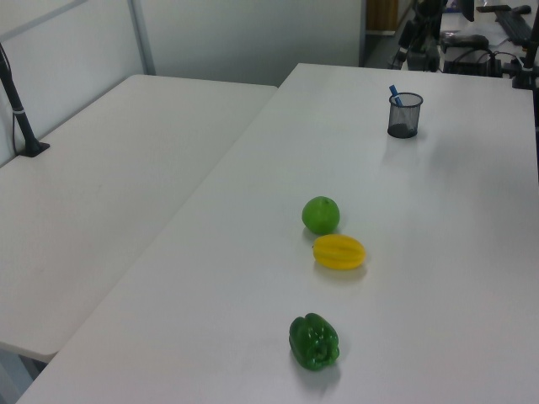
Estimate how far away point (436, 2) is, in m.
1.15
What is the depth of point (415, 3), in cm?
117.7
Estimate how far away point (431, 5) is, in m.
1.15
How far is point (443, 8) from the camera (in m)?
1.17
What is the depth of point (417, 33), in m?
1.21
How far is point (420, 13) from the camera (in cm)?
117.3
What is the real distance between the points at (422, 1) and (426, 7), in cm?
1.8
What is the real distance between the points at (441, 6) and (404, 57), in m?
0.14
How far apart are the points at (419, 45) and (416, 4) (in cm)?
14.2
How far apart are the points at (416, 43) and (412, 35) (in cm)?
13.2
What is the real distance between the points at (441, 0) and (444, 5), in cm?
1.7
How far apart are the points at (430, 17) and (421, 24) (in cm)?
2.6
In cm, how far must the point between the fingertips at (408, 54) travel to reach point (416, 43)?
4.6
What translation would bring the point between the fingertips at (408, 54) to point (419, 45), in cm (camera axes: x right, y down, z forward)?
3.4, -2.8, 1.5
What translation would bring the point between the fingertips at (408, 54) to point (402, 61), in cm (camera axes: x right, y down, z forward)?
-2.2, 2.7, -3.6
